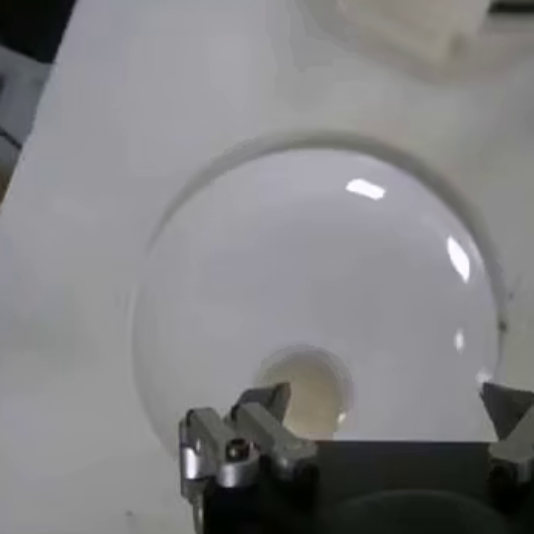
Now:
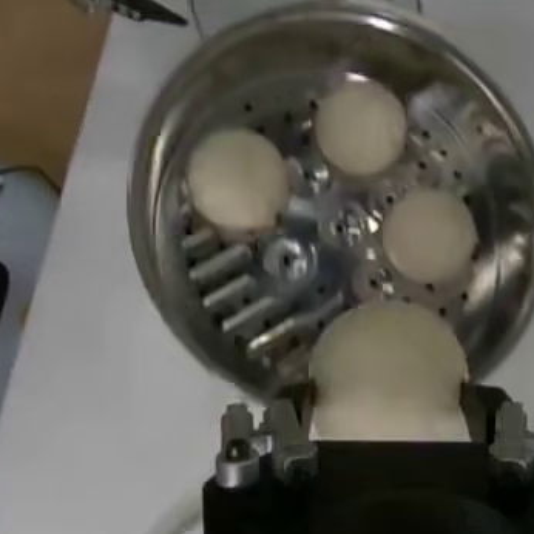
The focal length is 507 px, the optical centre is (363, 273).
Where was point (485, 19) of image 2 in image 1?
out of view
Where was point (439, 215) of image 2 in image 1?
out of view
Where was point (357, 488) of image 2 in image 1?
on the gripper
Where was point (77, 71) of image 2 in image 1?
out of view
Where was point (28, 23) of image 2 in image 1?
out of view
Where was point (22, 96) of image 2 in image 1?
out of view
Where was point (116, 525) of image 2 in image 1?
[179, 148]
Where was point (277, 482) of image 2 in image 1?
on the gripper
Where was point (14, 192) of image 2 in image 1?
out of view
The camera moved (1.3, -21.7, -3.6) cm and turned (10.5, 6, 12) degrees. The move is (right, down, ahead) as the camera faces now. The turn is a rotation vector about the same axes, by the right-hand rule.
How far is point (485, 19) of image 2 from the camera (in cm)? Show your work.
Same point in image 1: out of view, so can't triangulate
Depth ≈ 67.0 cm
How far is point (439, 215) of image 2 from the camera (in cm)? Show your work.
Same point in image 1: out of view, so can't triangulate
Depth ≈ 38.2 cm
